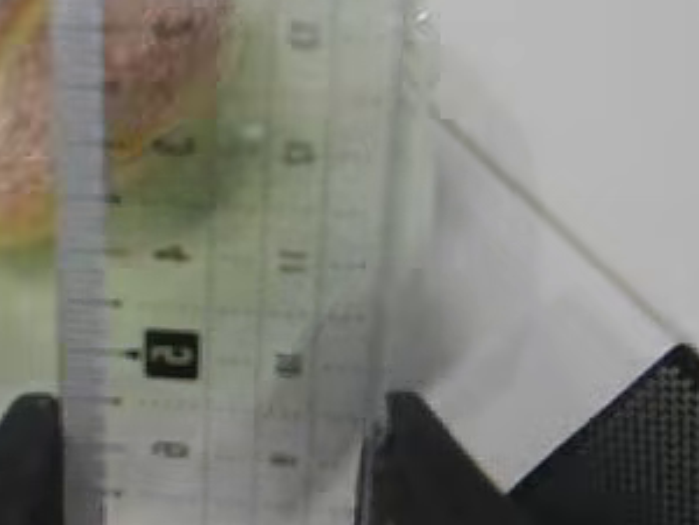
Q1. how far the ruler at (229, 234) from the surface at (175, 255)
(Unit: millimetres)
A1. 5

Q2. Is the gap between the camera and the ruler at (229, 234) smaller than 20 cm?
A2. Yep.

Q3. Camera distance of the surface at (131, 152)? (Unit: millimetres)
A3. 98

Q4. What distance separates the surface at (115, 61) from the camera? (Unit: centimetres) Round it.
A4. 9

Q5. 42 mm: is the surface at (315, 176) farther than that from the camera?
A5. Yep.

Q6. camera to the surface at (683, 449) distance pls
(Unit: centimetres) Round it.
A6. 27

